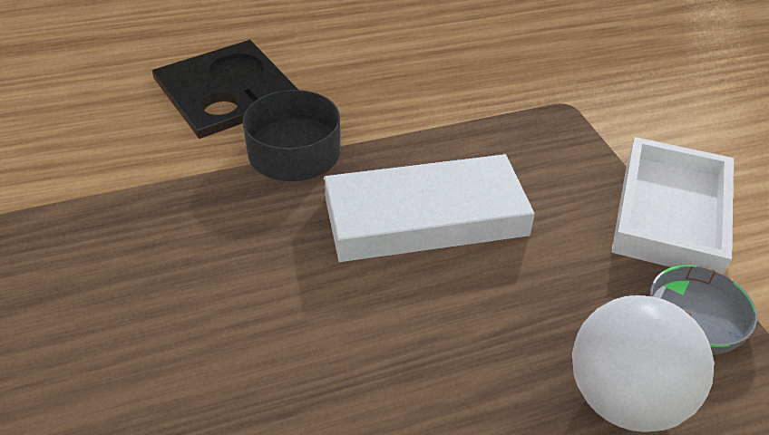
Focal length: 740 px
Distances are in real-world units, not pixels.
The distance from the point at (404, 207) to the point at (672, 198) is 7.2 inches.
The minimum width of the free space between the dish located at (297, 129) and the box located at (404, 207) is 0.9 inches.
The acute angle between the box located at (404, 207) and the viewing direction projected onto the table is 78 degrees.
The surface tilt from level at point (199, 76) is 0 degrees.
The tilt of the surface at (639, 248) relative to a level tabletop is 90 degrees.
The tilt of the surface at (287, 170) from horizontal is 89 degrees.
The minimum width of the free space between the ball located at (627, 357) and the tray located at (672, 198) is 2.8 inches.
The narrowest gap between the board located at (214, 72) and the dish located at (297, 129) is 0.6 inches.
